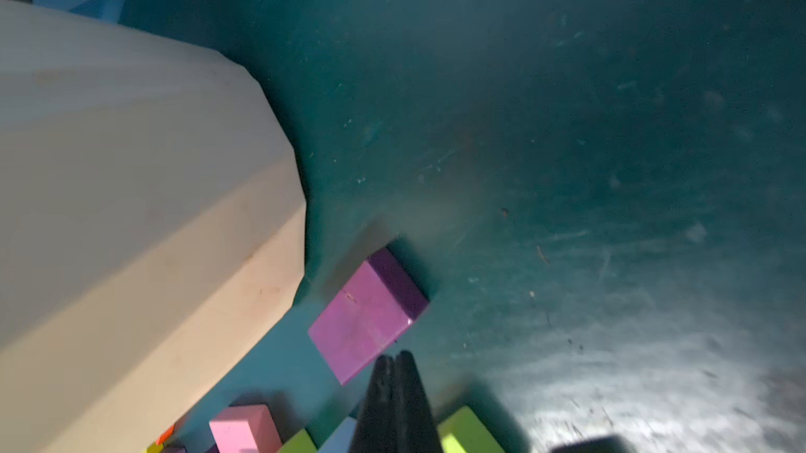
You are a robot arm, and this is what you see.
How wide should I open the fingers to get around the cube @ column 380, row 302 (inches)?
Maybe 1.1 inches.
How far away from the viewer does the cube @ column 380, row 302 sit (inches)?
Roughly 5.3 inches.
